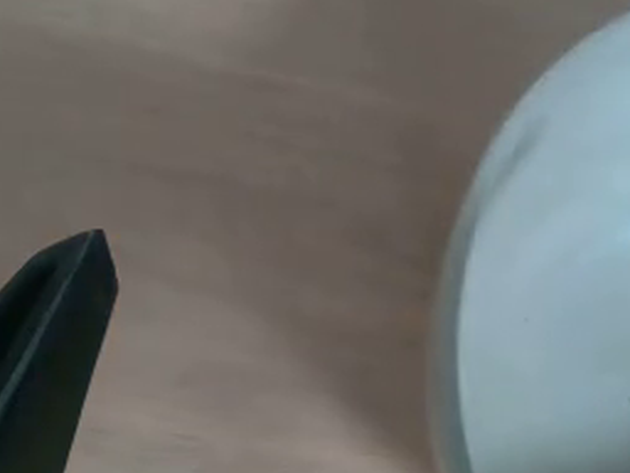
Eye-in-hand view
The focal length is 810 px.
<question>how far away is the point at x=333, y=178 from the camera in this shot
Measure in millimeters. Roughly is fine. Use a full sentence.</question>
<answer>Seen from the camera, the point at x=333, y=178 lies at a depth of 185 millimetres.</answer>
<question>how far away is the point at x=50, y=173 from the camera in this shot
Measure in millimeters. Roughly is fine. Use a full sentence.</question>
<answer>Seen from the camera, the point at x=50, y=173 lies at a depth of 174 millimetres.</answer>
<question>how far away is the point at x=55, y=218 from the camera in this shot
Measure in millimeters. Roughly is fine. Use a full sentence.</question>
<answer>Seen from the camera, the point at x=55, y=218 lies at a depth of 172 millimetres.</answer>
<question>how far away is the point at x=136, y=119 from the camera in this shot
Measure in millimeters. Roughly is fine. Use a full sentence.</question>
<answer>Seen from the camera, the point at x=136, y=119 lies at a depth of 181 millimetres.</answer>
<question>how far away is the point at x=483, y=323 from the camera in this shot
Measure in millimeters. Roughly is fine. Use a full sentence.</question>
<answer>Seen from the camera, the point at x=483, y=323 lies at a depth of 177 millimetres.</answer>
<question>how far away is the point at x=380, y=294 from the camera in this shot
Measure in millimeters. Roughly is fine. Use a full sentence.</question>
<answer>Seen from the camera, the point at x=380, y=294 lies at a depth of 179 millimetres.</answer>
